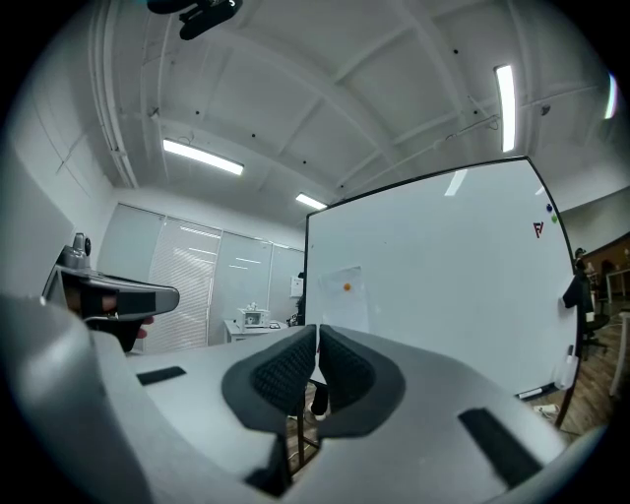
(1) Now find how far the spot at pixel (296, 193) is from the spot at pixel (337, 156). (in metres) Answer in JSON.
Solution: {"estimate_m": 1.34}
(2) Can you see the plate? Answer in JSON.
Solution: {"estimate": false}
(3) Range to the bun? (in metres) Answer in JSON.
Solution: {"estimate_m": null}
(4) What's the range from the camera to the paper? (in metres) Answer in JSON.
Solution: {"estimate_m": 0.62}
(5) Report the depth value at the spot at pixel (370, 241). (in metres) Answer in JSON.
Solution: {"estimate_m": 0.62}
